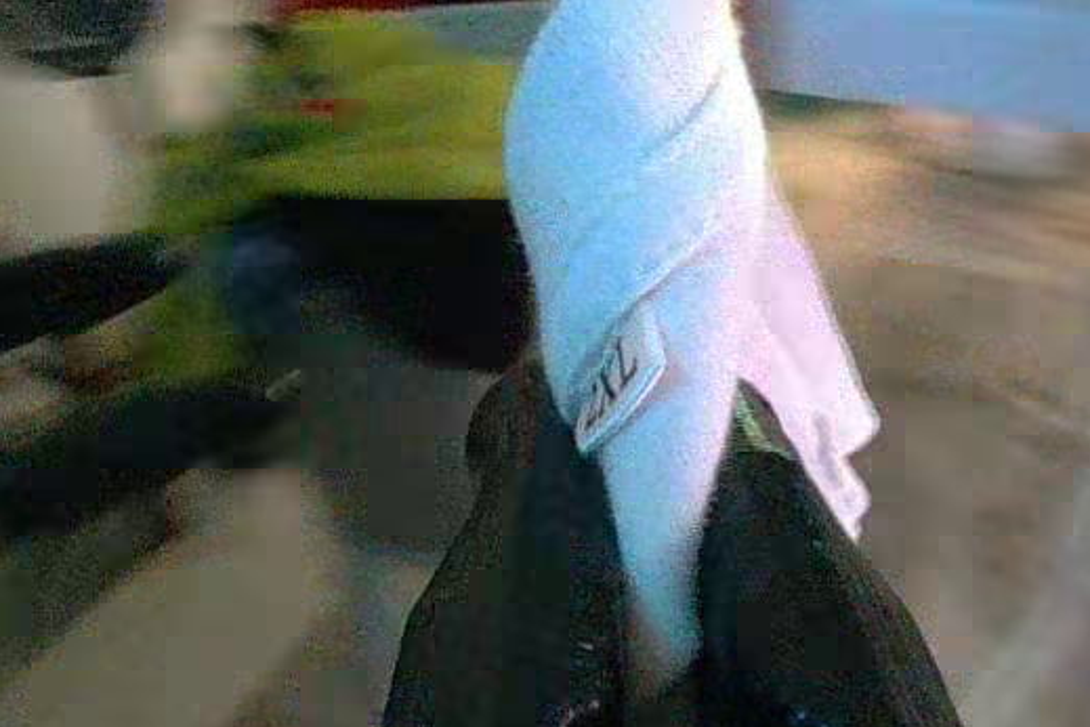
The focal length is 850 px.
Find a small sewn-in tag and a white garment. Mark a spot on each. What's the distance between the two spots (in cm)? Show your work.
Small sewn-in tag: at (633, 366), depth ~ 6.7 cm
White garment: at (641, 183), depth ~ 6.8 cm
Offset in the image plane ~ 1.5 cm
Depth offset = 6.8 - 6.7 = 0.1 cm
Distance = sqrt(offset in the image plane**2 + depth offset**2) = sqrt(1.5**2 + 0.1**2) = 1.5 cm
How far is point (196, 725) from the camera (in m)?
0.91
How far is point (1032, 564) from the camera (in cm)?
92.9
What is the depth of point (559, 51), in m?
0.07
